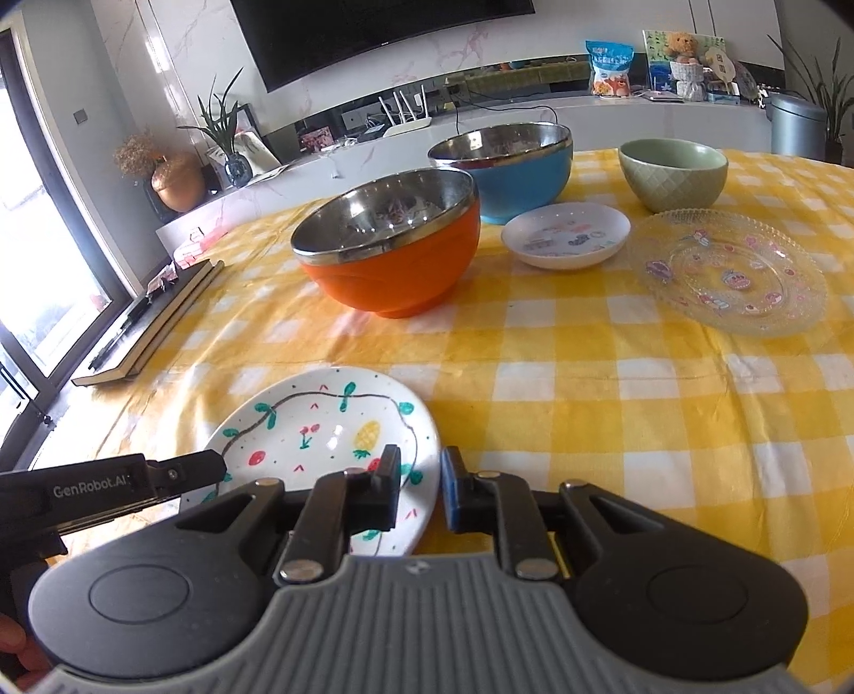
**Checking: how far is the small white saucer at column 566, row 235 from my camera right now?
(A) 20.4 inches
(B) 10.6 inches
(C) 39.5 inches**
(B) 10.6 inches

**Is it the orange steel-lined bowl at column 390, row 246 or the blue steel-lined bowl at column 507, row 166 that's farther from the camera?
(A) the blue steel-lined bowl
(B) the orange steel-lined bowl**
(A) the blue steel-lined bowl

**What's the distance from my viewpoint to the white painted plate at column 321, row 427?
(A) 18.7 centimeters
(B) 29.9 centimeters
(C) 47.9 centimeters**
(A) 18.7 centimeters

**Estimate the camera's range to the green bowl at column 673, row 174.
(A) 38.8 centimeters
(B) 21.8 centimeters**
(B) 21.8 centimeters

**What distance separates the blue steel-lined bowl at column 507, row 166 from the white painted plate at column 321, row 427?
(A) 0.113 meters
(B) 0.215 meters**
(B) 0.215 meters

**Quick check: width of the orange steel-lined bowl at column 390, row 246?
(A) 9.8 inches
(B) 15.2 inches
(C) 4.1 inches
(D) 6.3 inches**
(C) 4.1 inches

